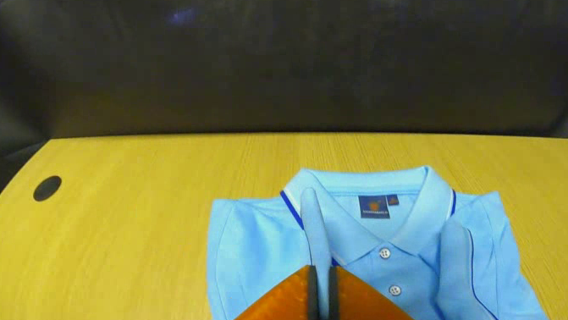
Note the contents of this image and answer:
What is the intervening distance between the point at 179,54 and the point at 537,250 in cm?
42.6

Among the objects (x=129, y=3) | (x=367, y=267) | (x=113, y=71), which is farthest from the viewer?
(x=113, y=71)

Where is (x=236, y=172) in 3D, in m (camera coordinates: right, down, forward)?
(-0.049, 0.014, 0.272)

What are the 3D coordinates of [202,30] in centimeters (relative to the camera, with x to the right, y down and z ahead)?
(-8.9, -14.8, 24.1)

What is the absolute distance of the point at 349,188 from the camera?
9.50 inches

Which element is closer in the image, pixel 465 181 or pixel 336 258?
pixel 336 258

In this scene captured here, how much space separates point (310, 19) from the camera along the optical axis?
234mm

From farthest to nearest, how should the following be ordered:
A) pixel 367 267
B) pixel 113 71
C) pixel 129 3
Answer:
pixel 113 71 > pixel 129 3 > pixel 367 267

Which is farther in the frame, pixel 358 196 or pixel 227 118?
pixel 227 118

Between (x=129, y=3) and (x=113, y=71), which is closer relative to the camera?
(x=129, y=3)

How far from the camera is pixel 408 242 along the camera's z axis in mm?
184

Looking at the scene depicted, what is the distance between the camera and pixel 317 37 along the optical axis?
24.7 centimetres

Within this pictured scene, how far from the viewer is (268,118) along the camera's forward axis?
31.8 cm

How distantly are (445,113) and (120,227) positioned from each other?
39.5cm

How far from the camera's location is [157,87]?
0.28m

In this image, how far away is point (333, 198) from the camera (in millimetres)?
228

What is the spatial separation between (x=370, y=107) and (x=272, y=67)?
12.6cm

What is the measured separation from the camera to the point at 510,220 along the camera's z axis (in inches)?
7.52

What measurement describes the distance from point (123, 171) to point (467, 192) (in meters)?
0.38

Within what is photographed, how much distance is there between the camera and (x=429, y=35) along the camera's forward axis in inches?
9.16

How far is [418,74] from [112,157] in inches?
15.34

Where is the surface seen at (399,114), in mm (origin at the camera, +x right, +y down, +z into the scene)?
(141, -65, 309)

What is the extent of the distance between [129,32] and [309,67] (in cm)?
21.1
